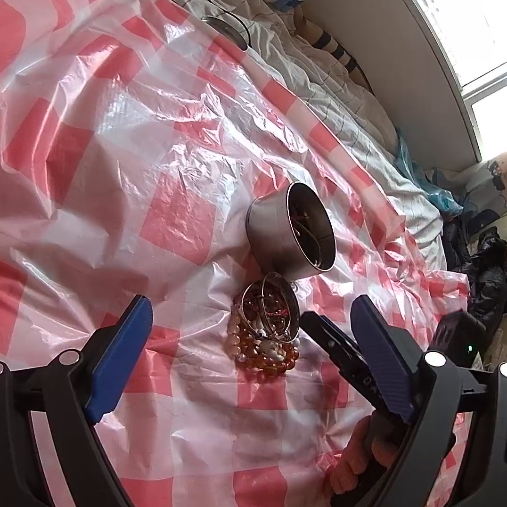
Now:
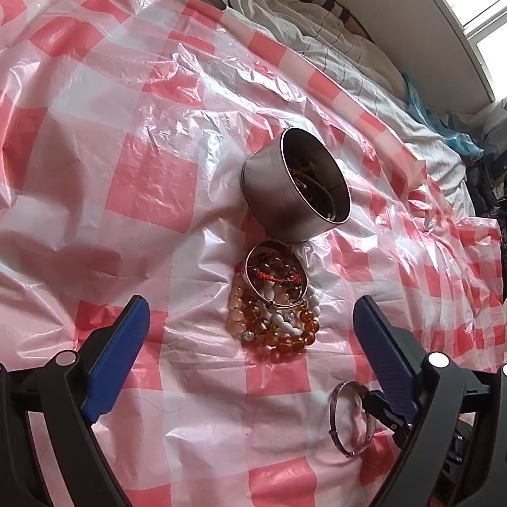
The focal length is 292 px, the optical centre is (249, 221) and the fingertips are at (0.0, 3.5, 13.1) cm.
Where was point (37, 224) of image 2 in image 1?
[79, 242]
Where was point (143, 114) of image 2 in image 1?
[175, 153]
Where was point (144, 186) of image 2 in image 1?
[172, 220]
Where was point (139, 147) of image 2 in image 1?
[171, 185]
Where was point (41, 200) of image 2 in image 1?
[82, 219]
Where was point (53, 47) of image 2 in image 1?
[99, 68]
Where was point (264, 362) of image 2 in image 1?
[252, 381]
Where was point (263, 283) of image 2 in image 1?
[256, 315]
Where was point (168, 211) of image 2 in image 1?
[190, 245]
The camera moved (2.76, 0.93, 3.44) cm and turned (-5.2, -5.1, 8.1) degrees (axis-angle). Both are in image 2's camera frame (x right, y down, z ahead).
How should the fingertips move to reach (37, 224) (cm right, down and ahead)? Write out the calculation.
In image 1: (79, 242)
Lens distortion: too large to triangulate
Depth by eye ≈ 12.5 cm
Right of the camera ≈ -11.2 cm
Down from the camera ≈ 0.1 cm
From the fingertips = (right, down, depth) - fingertips = (-11.2, 0.1, 12.5) - (0.0, 3.5, 13.1) = (-11.2, -3.4, -0.6) cm
Would the fingertips close on that exact spot? no
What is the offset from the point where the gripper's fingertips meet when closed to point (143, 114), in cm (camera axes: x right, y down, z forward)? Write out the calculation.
In image 1: (175, 153)
Lens distortion: too large to triangulate
Depth by eye ≈ 18.8 cm
Right of the camera ≈ -7.6 cm
Down from the camera ≈ -7.6 cm
From the fingertips = (right, down, depth) - fingertips = (-7.6, -7.6, 18.8) - (0.0, 3.5, 13.1) = (-7.6, -11.1, 5.7) cm
Would the fingertips close on that exact spot? no
